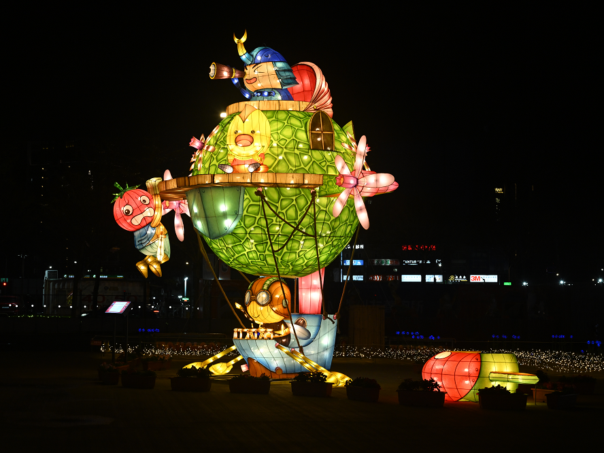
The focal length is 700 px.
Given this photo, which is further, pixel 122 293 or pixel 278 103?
pixel 122 293

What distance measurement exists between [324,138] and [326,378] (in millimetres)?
6011

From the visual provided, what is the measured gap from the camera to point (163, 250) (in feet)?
65.8

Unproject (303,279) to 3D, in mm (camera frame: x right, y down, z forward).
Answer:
(47, 1479, 19423)

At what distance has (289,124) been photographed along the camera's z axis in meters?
18.0

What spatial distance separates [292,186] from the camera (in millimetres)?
16827

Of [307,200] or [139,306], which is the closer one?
[307,200]

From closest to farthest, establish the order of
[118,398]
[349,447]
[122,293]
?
1. [349,447]
2. [118,398]
3. [122,293]

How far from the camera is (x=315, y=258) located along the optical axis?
1850 centimetres

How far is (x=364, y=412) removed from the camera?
45.2 ft

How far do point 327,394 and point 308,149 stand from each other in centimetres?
611

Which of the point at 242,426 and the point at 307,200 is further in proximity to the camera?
the point at 307,200

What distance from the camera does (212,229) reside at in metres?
17.5

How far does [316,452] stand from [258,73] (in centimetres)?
1150

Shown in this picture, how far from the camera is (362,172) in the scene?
17.8 m

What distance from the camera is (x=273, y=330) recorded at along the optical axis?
60.6 feet

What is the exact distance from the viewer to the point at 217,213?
17.3 metres

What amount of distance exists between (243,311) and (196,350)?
10.9 m

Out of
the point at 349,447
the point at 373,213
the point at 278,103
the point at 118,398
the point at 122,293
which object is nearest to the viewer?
the point at 349,447

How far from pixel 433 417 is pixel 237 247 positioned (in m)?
7.05

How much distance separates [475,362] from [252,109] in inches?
322

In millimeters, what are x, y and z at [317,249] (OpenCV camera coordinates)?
(402, 573, 17644)

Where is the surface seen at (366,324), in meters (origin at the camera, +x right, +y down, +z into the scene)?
(2.75, 4.20, 30.02)
